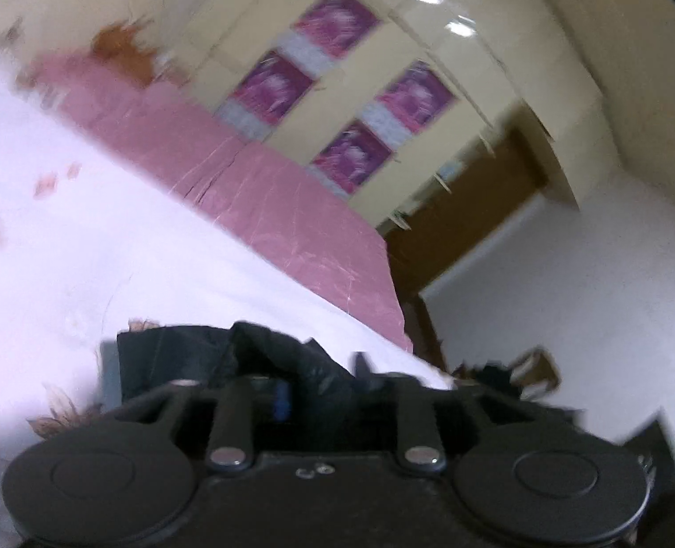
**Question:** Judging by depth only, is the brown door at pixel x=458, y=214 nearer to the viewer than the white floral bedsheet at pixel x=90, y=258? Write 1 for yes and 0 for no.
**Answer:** 0

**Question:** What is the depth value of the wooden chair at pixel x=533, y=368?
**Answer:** 2.23 meters

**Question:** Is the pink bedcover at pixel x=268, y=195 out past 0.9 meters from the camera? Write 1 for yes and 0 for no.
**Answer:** 1

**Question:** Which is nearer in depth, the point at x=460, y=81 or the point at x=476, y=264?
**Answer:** The point at x=460, y=81

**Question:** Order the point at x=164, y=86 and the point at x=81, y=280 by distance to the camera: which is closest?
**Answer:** The point at x=81, y=280

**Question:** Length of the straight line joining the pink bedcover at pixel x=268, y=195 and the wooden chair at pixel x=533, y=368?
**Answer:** 2.32 meters

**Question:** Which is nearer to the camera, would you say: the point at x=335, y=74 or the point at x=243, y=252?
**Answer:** The point at x=243, y=252

